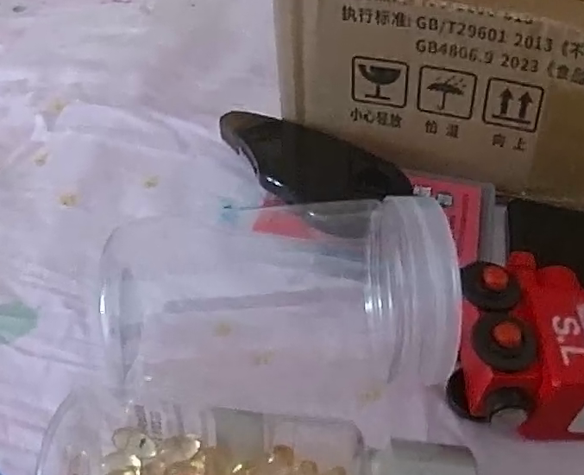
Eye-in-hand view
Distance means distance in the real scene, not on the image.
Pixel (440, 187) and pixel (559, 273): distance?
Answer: 6.4 centimetres
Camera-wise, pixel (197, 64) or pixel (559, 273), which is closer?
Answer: pixel (559, 273)
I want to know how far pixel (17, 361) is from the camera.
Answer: 19.1 centimetres
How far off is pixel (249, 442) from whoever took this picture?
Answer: 12.5 centimetres
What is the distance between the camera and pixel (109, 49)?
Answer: 34.2 centimetres
